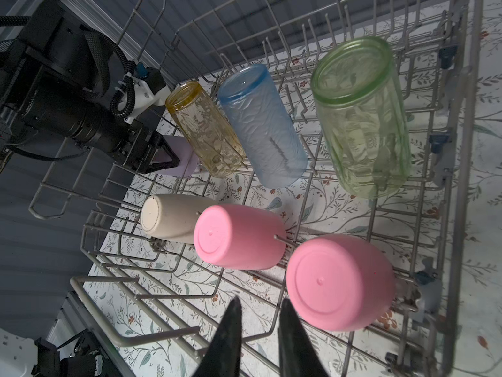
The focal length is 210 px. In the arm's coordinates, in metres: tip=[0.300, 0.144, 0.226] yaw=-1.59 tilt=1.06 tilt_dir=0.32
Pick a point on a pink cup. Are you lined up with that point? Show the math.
Pink cup: at (236, 243)
Spot straight below the gripper: (314, 313)
Error right in the picture ~ -0.075 m
Error up in the picture ~ 0.057 m
Picture right, in the arm's axes = (cos(yaw), sin(yaw)) = (cos(-1.59), sin(-1.59)) = (-0.019, -1.000)
Picture up, in the arm's axes = (-sin(yaw), cos(yaw)) = (1.000, -0.019)
Move = error right * picture right + error up * picture up = -0.075 * (-0.019, -1.000) + 0.057 * (1.000, -0.019) = (0.058, 0.074) m
Goal = tip + move = (0.300, 0.144) + (0.058, 0.074) = (0.358, 0.218) m
Length of the move = sqrt(0.058**2 + 0.074**2) = 0.094 m
Lined up (within 0.02 m)? 0.094 >= 0.02, so no
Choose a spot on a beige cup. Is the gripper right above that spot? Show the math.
Beige cup: at (170, 212)
Spot straight below the gripper: (314, 313)
Error right in the picture ~ -0.193 m
Error up in the picture ~ 0.112 m
Picture right, in the arm's axes = (cos(yaw), sin(yaw)) = (cos(-1.59), sin(-1.59)) = (-0.019, -1.000)
Picture up, in the arm's axes = (-sin(yaw), cos(yaw)) = (1.000, -0.019)
Move = error right * picture right + error up * picture up = -0.193 * (-0.019, -1.000) + 0.112 * (1.000, -0.019) = (0.116, 0.191) m
Goal = tip + move = (0.300, 0.144) + (0.116, 0.191) = (0.416, 0.335) m
Length of the move = sqrt(0.116**2 + 0.191**2) = 0.223 m
Lined up (within 0.02 m)? 0.223 >= 0.02, so no
